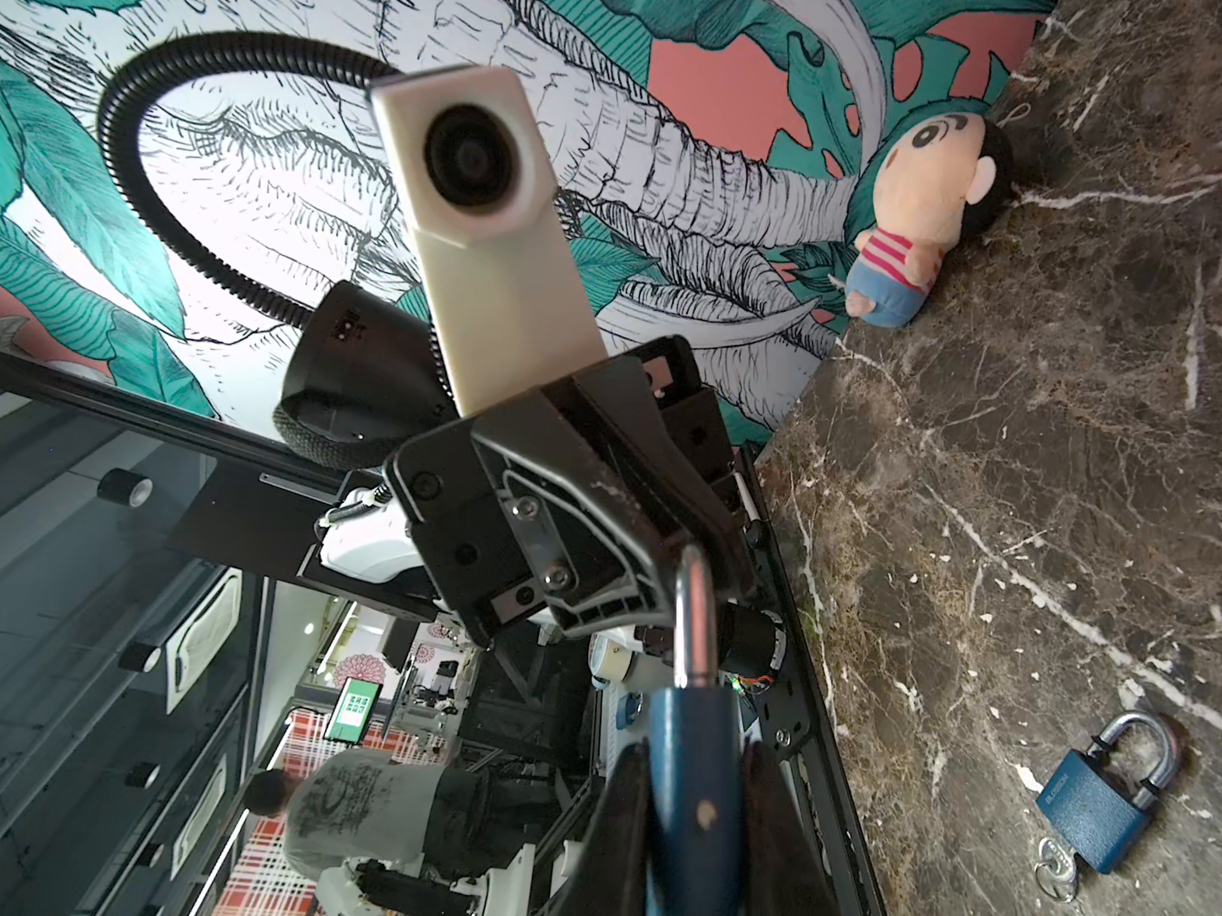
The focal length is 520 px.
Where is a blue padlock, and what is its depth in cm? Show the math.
Position in the image: (1097, 820)
Edge pixels: (1068, 843), (1160, 718)
Span in the image = √((1160 - 1068)² + (843 - 718)²) = 155 px
Actual span ≈ 7.2 cm
Distance from the camera = focal length × actual span / span in the image = 520 × 7.2 / 155 = 24.2 cm
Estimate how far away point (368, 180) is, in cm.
55.3
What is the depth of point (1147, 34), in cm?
38.3
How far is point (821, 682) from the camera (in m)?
0.470
